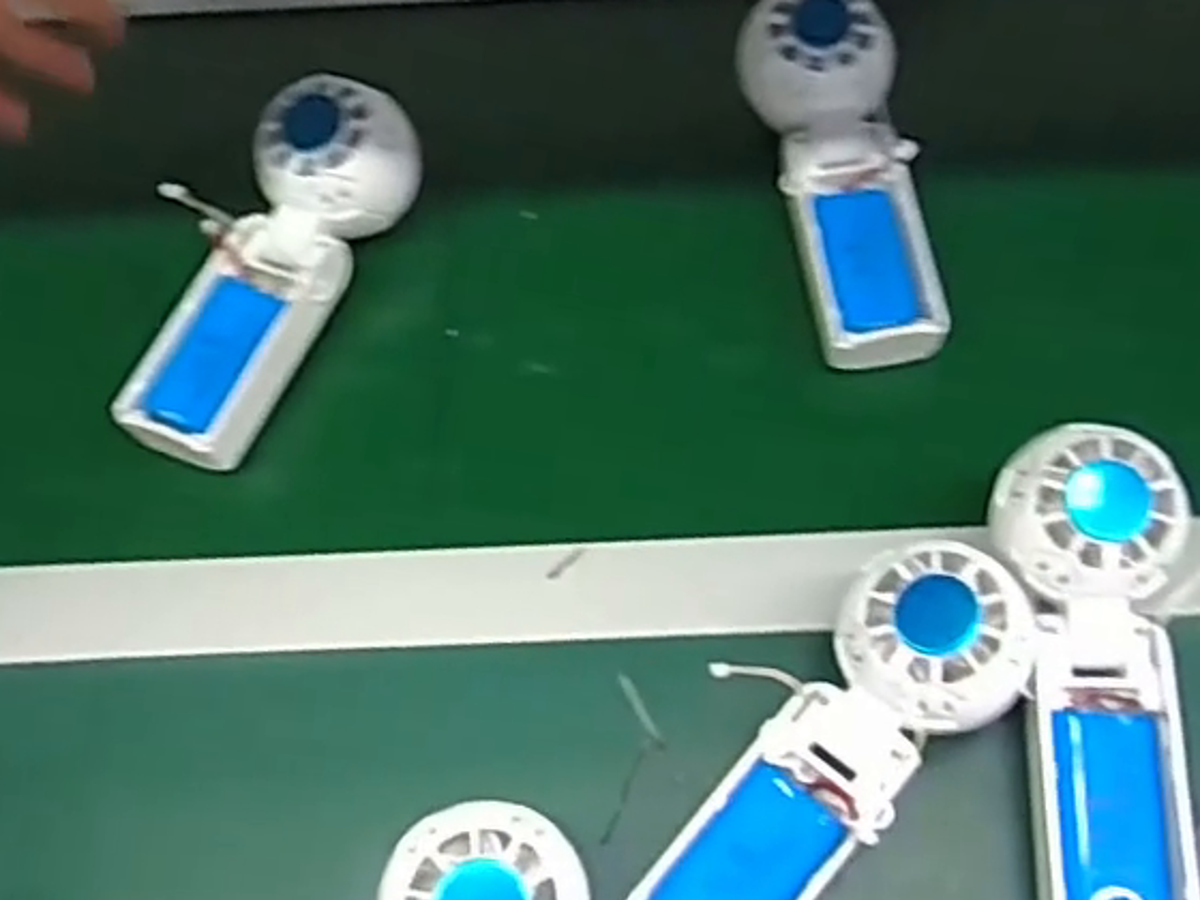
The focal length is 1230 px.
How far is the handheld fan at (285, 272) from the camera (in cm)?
51.4
